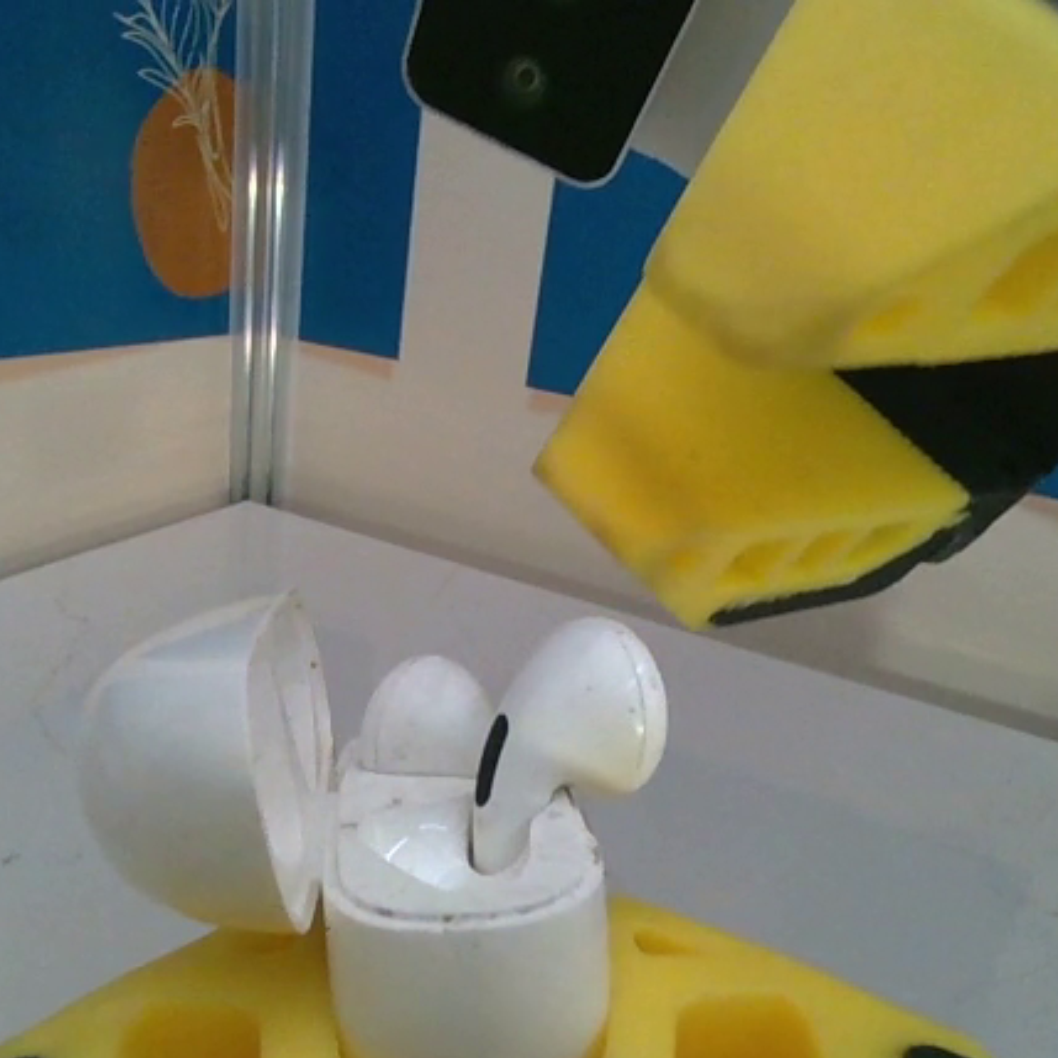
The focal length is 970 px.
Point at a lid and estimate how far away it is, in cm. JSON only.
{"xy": [208, 728], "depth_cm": 6.1}
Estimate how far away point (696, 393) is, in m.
0.120
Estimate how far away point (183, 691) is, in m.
0.064
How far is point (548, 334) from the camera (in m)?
0.702
